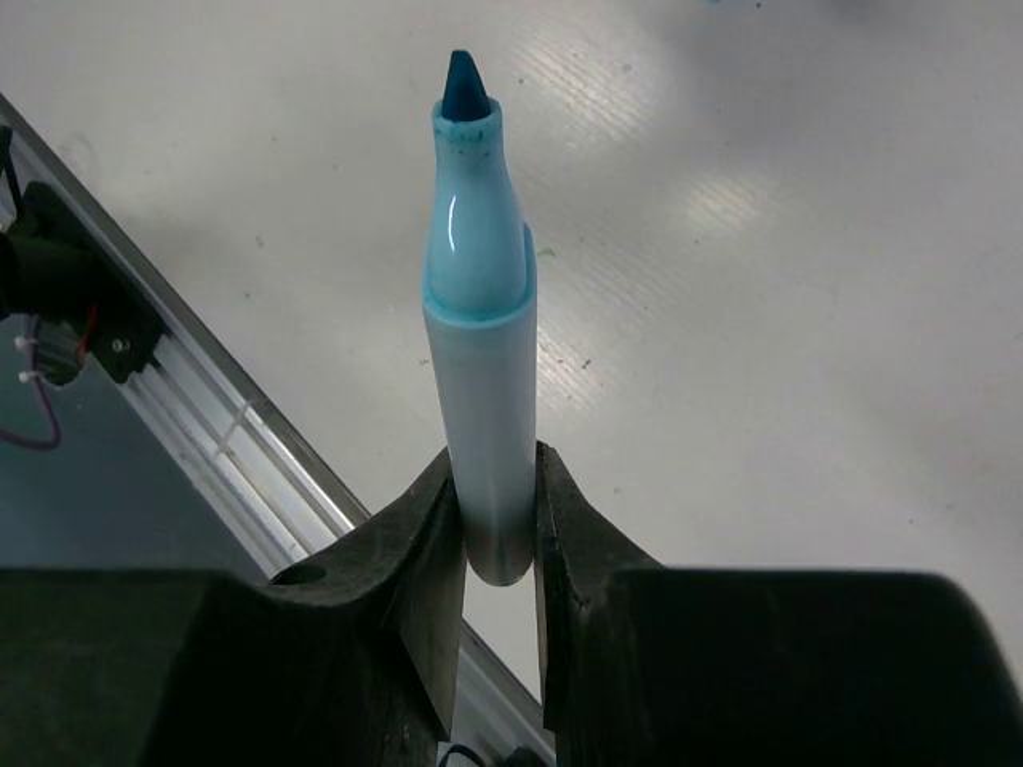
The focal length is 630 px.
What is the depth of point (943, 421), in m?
0.295
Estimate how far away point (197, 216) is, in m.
0.481
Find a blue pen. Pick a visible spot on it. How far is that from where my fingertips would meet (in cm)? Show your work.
Where the fingertips would meet: pixel (500, 458), depth ~ 14.9 cm
Blue pen: pixel (481, 262), depth ~ 7.5 cm
Ahead = object depth - fingertip depth = 7.5 - 14.9 = -7.4 cm
Right of the fingertips ~ 0.0 cm
Down from the fingertips ~ -3.2 cm
Total distance = sqrt(ahead**2 + right**2 + down**2) = sqrt((-7.4)**2 + 0.0**2 + (-3.2)**2) = 8.1 cm
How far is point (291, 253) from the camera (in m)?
0.446
